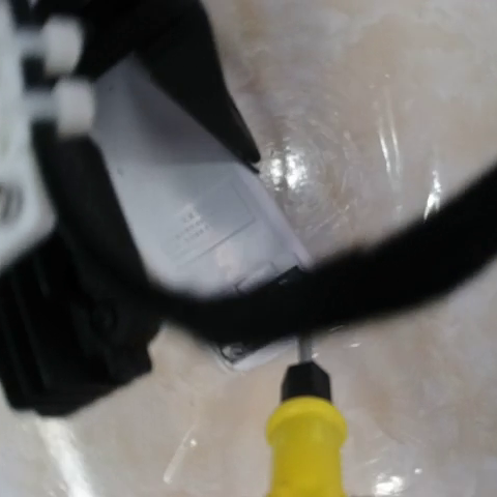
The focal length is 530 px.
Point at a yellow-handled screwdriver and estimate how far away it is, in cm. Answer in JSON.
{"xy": [307, 429], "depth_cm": 10.9}
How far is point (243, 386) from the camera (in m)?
0.227
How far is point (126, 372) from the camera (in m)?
0.088
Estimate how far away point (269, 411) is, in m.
0.228
